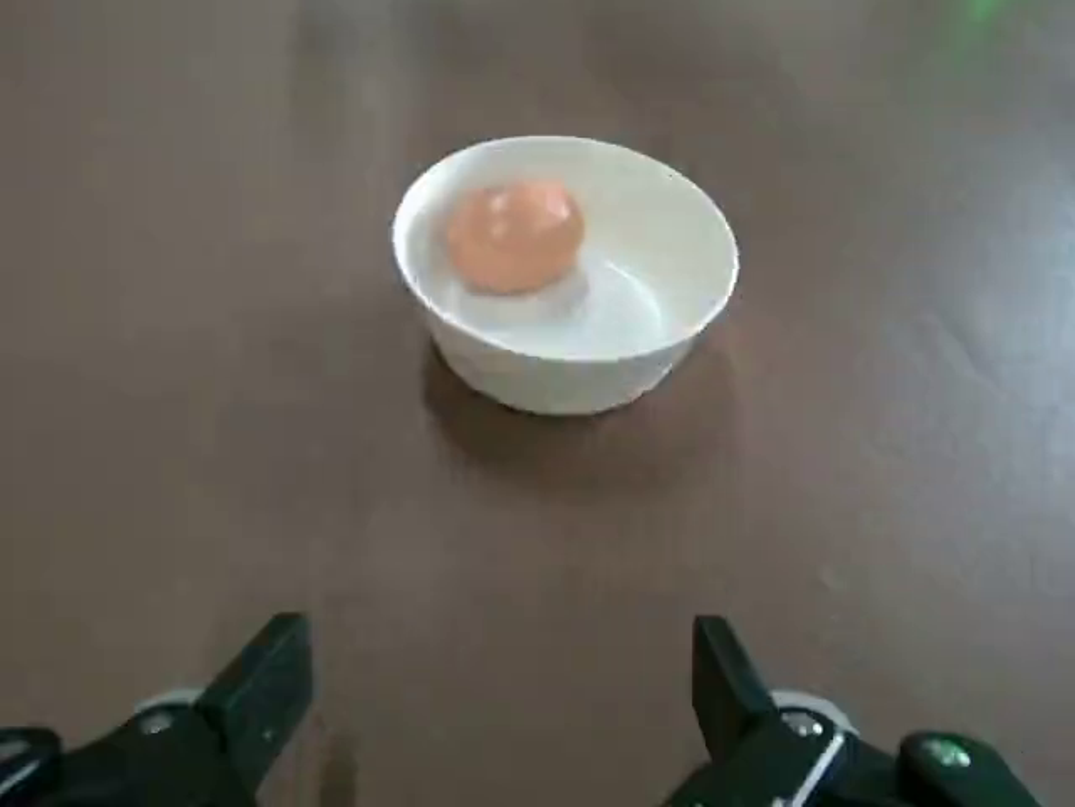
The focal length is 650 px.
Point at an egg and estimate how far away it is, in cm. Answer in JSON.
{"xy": [516, 234], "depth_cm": 24.6}
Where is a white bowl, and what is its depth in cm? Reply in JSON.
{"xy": [588, 343], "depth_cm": 25.6}
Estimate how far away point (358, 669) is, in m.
0.183
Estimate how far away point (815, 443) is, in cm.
23.9
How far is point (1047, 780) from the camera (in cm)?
17.9
